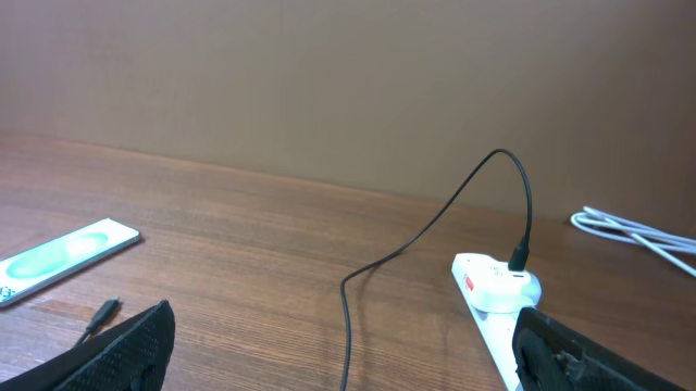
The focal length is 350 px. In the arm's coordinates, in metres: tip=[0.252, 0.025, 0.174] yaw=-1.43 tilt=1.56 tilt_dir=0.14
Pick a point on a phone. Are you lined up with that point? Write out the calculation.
Phone: pixel (33, 269)
Spot straight below the gripper: below the image
Error right in the image ≈ -0.296 m
Error up in the image ≈ 0.212 m
Image right, in the arm's axes = (cos(yaw), sin(yaw)) = (cos(-1.43), sin(-1.43)) = (0.140, -0.990)
Image up, in the arm's axes = (-sin(yaw), cos(yaw)) = (0.990, 0.140)
Move = error right × image right + error up × image up = -0.296 × (0.140, -0.990) + 0.212 × (0.990, 0.140) = (0.168, 0.323) m
Target = tip + move = (0.252, 0.025) + (0.168, 0.323) = (0.420, 0.348) m
Distance to move = √(0.168² + 0.323²) = 0.364 m
Lined up (within 0.02 m)? 0.364 ≥ 0.02, so no
